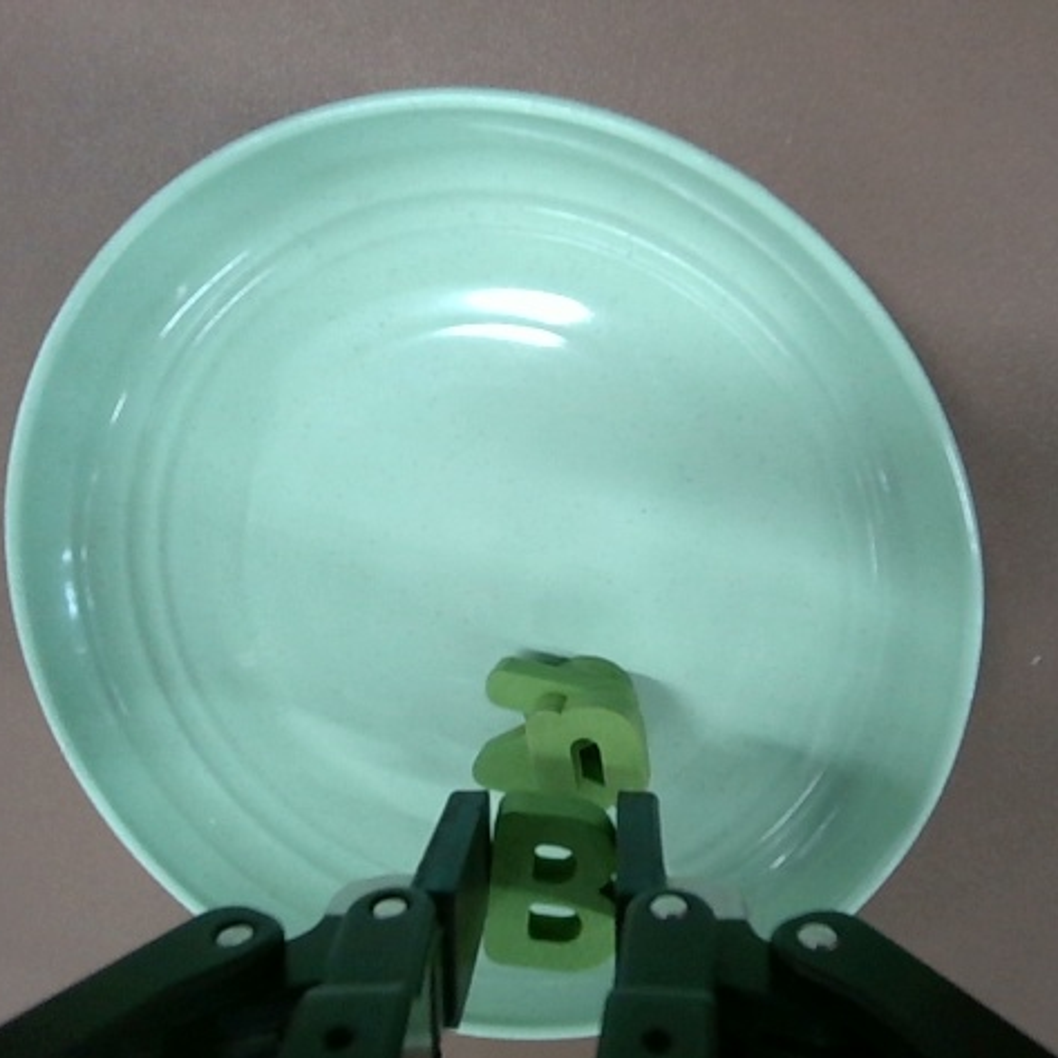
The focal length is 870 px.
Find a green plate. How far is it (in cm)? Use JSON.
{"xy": [450, 381], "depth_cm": 18.4}
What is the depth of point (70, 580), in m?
0.19
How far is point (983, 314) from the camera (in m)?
0.17
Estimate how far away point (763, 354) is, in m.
0.17
